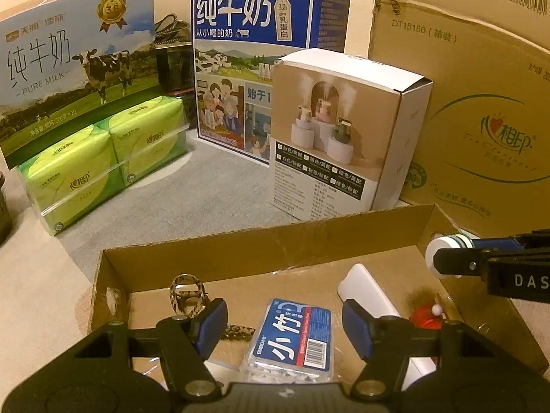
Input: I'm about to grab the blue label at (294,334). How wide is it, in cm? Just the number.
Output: 5.0
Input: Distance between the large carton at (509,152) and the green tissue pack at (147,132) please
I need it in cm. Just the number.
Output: 47.8
